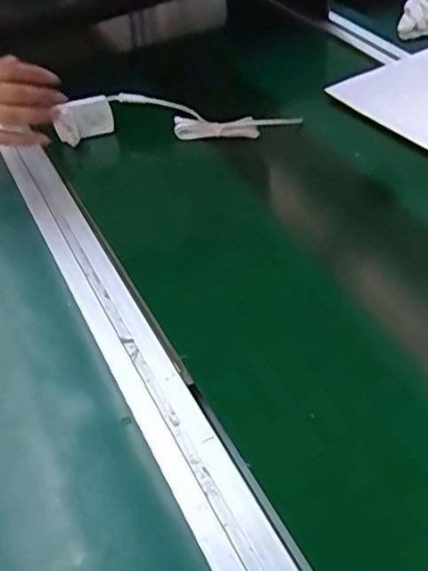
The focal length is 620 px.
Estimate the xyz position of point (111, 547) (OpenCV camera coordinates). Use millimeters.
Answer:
(-58, 146, 345)

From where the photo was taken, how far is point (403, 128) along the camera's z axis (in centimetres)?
67.4

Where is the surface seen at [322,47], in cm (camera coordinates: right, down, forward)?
(15.5, -33.9, 89.1)

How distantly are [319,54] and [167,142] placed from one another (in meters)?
0.312

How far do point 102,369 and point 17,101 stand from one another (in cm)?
29.9

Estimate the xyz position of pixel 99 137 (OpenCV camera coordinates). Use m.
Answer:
(-0.125, -0.161, 0.692)

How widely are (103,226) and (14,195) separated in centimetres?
18.7

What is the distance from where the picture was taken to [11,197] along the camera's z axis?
2.164ft

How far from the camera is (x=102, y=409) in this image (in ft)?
1.349

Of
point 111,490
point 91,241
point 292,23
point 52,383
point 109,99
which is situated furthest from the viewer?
point 292,23

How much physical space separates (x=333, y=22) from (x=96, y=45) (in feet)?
1.141

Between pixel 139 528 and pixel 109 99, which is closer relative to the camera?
pixel 139 528

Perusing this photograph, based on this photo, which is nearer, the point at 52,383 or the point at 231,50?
the point at 52,383

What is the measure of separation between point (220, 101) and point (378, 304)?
408mm

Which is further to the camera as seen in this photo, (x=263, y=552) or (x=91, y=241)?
(x=91, y=241)

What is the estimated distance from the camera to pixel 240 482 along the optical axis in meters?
0.367

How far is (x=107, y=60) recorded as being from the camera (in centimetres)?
98.2

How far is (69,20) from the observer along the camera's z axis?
2.676ft

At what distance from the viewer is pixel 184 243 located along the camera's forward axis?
0.910 metres

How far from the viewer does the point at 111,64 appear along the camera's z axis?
3.270ft

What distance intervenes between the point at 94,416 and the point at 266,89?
641 mm

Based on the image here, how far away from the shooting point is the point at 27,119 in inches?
24.76

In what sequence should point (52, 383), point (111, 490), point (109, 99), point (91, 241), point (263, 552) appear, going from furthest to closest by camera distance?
point (109, 99), point (91, 241), point (52, 383), point (111, 490), point (263, 552)
